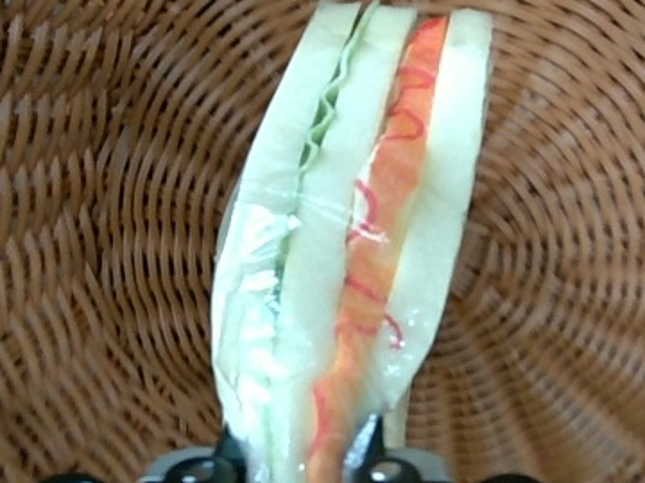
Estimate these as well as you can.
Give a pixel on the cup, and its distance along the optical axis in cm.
not in the image
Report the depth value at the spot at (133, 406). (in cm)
24.5 cm
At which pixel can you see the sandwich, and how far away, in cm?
(364, 231), 14.9 cm
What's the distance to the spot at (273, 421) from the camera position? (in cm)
13.4 cm
